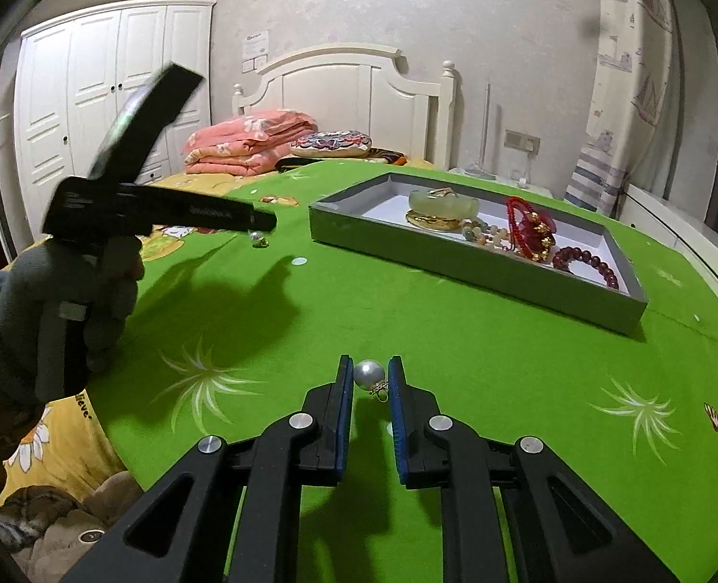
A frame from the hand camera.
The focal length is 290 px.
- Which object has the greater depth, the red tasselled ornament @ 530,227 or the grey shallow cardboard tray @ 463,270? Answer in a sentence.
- It's the red tasselled ornament.
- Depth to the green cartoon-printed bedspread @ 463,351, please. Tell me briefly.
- Somewhere near 15cm.
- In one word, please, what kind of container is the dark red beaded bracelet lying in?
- Tray
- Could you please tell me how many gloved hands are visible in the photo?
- There is one gloved hand visible.
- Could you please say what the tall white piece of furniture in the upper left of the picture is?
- A white wardrobe
